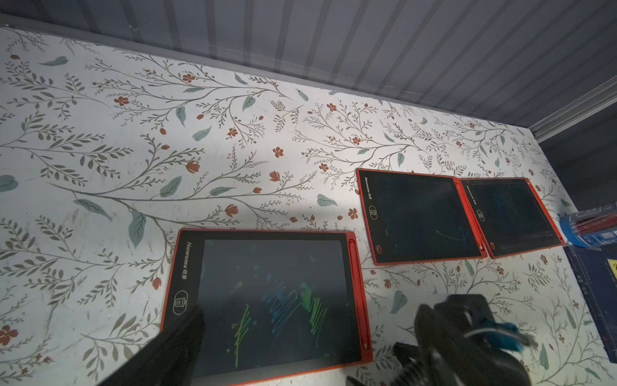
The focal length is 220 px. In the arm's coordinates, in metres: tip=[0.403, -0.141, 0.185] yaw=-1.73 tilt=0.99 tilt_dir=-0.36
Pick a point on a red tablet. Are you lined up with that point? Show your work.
Red tablet: pixel (267, 300)
Going straight down, the gripper lands at: (265, 315)
Offset right in the image ≈ 0.001 m
Offset up in the image ≈ 0.013 m
Image right, in the arm's axes = (cos(yaw), sin(yaw)) = (cos(-1.73), sin(-1.73)) = (-0.159, -0.987)
Image up, in the arm's axes = (-sin(yaw), cos(yaw)) = (0.987, -0.159)
Move = offset right × image right + offset up × image up = 0.001 × (-0.159, -0.987) + 0.013 × (0.987, -0.159) = (0.013, -0.003) m
Goal = tip + move = (0.403, -0.141) + (0.013, -0.003) = (0.416, -0.144) m
Length of the move = √(0.013² + (-0.003)²) = 0.013 m
Lined up (within 0.02 m)? 0.013 < 0.02, so yes
